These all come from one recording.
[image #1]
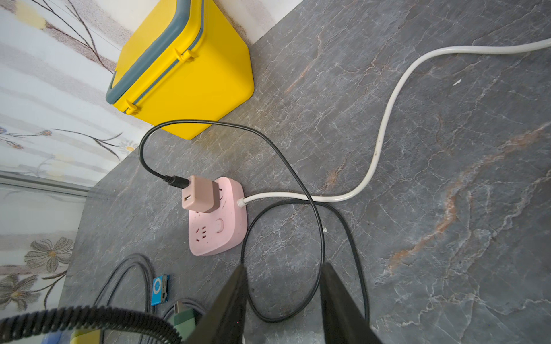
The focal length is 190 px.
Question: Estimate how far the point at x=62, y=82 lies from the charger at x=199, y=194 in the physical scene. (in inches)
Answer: about 19.3 inches

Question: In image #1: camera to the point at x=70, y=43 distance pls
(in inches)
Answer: about 15.6 inches

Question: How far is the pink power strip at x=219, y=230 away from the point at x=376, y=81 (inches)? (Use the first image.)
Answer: about 10.8 inches

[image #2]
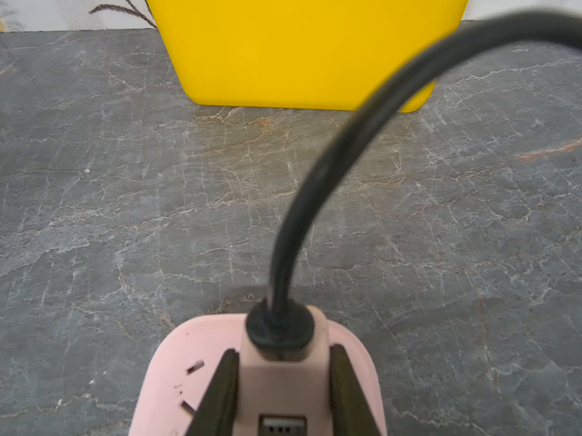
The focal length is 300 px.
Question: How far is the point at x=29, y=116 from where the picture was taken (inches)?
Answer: about 9.8 inches

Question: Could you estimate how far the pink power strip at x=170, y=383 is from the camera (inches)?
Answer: about 4.7 inches

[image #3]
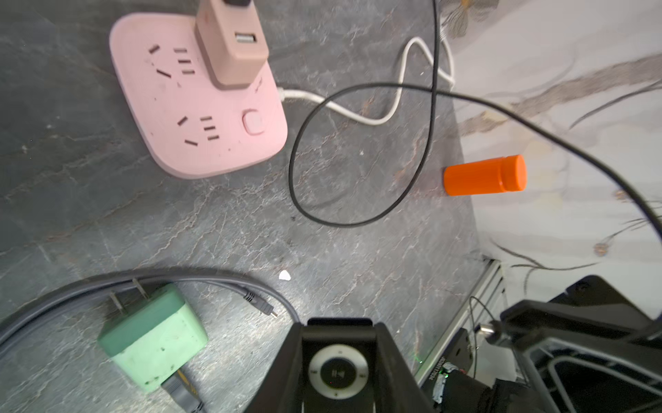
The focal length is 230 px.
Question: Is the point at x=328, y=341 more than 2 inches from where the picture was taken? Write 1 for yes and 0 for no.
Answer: 1

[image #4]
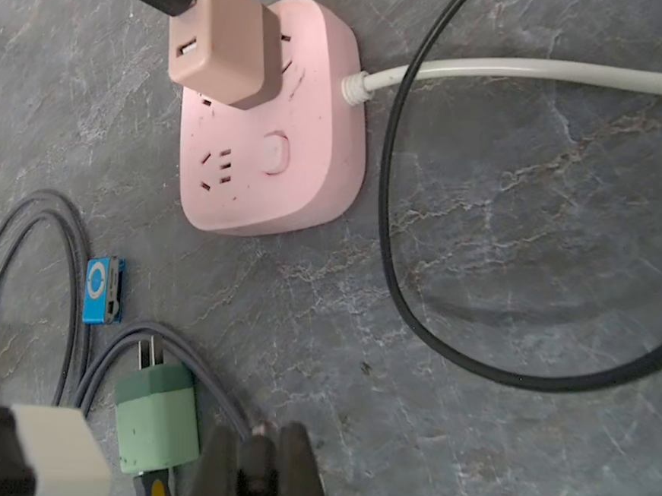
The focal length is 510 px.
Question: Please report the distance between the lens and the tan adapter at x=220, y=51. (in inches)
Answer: about 7.5 inches

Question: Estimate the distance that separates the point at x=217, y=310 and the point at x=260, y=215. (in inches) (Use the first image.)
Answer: about 8.2 inches

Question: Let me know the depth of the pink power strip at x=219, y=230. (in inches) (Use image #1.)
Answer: about 10.5 inches

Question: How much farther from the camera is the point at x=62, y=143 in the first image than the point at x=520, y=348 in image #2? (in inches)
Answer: 16.9 inches

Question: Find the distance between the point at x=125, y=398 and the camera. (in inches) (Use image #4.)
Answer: about 10.7 inches

